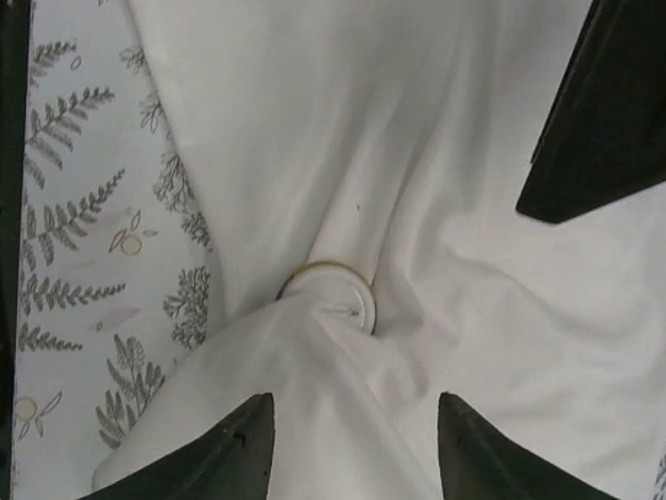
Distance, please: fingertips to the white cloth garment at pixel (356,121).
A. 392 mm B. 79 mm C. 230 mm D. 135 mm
D.
